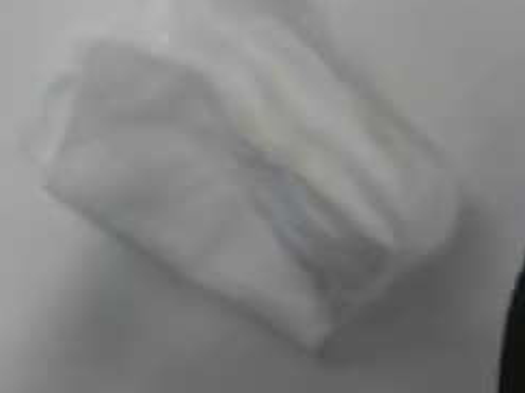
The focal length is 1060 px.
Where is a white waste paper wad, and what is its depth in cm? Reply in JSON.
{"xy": [210, 130], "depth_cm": 17.4}
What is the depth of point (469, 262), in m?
0.19
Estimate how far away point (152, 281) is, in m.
0.20
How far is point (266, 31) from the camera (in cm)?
17.3
